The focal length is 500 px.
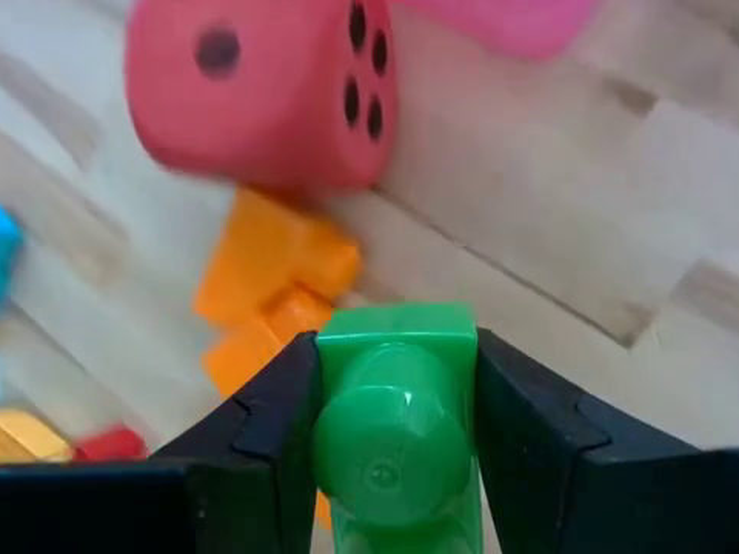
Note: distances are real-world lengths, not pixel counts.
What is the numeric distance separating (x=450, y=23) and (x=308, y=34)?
0.088m

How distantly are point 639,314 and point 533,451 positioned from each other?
5.86 inches

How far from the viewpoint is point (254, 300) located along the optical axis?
0.217 metres

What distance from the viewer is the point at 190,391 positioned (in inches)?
10.50

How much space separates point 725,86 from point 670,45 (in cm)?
2.5

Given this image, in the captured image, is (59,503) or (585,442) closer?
(59,503)

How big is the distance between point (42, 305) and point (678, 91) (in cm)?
34.7

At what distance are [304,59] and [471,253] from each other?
10.6 centimetres

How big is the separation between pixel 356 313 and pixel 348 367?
0.018 meters

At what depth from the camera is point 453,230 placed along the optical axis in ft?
0.717

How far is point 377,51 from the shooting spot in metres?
0.192

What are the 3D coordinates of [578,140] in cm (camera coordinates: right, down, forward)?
(8.3, -5.4, 20.1)

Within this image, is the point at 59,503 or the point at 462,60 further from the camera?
the point at 462,60

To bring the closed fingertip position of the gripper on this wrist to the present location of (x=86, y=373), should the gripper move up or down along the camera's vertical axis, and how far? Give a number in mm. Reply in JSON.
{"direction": "down", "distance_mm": 39}

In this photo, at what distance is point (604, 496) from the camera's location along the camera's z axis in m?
0.056

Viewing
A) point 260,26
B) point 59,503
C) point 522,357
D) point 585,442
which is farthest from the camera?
point 260,26

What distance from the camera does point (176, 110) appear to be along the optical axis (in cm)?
16.6

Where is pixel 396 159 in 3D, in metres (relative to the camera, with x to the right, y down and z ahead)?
(0.012, -0.053, 0.226)

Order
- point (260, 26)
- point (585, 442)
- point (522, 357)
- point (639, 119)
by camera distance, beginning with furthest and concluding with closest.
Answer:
point (639, 119)
point (260, 26)
point (522, 357)
point (585, 442)

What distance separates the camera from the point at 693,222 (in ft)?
0.623

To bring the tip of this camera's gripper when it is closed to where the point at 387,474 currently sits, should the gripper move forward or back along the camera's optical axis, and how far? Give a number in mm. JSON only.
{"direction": "back", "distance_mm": 32}

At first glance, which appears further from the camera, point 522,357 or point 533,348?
point 533,348

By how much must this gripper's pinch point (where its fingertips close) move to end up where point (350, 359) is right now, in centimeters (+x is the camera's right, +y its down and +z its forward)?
(-1.1, -0.3, -1.5)

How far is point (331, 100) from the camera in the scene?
161 millimetres

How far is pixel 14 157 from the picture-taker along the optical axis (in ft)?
0.997

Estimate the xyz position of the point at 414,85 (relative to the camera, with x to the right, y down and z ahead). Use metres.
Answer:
(0.020, -0.085, 0.222)

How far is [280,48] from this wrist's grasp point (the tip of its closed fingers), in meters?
0.107
